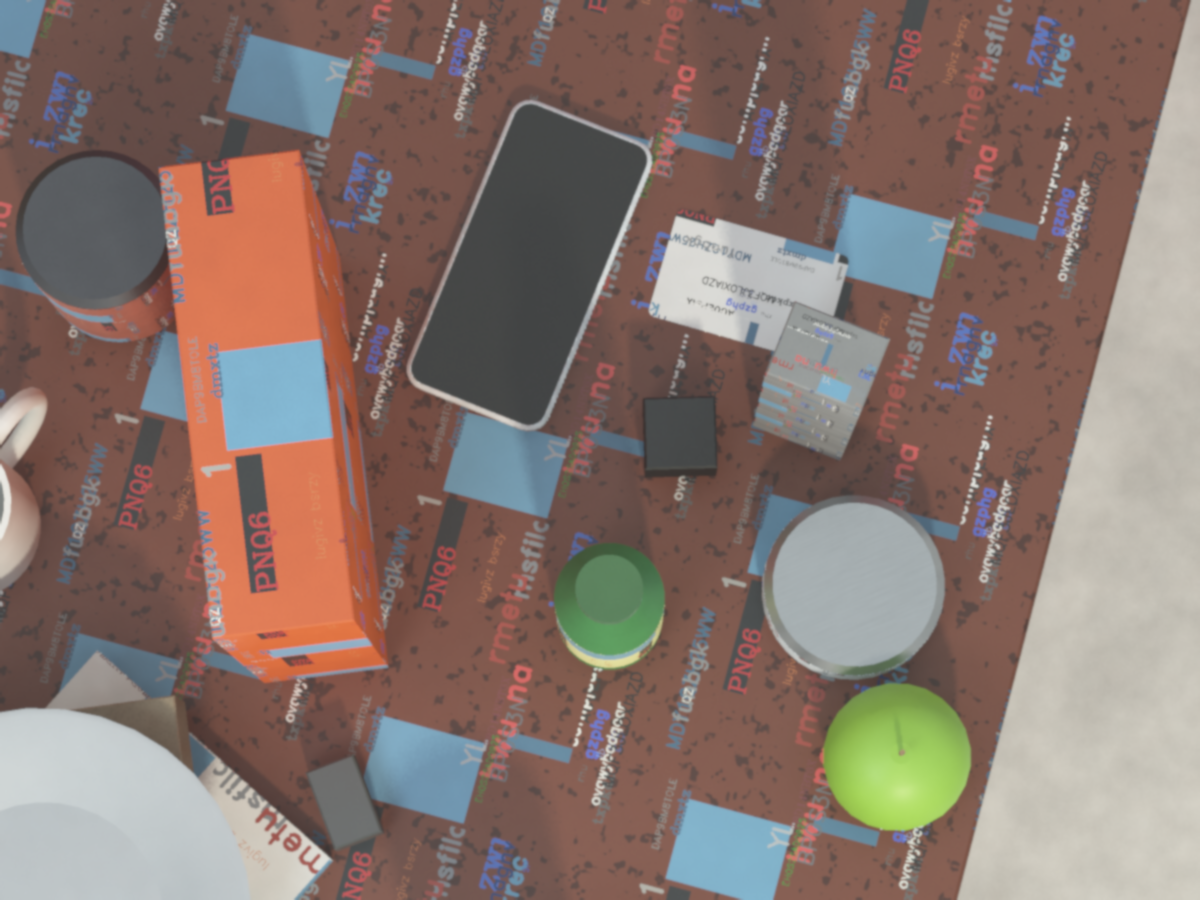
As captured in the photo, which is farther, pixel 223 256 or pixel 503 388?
pixel 503 388

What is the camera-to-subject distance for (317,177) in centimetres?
209.9

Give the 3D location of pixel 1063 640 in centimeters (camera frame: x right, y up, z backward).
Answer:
(30.0, -12.3, -281.3)

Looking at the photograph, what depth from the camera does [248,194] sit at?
182.5 centimetres

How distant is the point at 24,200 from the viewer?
1989 millimetres

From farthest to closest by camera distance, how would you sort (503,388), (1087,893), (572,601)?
(1087,893), (503,388), (572,601)

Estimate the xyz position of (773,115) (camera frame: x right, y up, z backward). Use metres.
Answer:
(0.084, 0.162, -2.102)

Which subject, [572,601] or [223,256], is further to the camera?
[572,601]

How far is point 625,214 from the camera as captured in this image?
208.8 centimetres

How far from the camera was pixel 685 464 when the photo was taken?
204.7 centimetres

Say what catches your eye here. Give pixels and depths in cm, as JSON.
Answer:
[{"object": "bottle", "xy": [609, 605], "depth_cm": 192.1}]

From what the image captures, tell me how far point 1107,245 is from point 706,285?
0.637ft

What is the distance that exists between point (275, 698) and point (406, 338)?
0.602 feet

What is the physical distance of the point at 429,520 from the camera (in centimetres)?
207.9

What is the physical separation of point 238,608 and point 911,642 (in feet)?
1.24

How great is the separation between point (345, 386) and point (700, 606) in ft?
0.70

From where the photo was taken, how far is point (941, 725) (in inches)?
79.13

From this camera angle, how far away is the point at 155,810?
198.7 centimetres
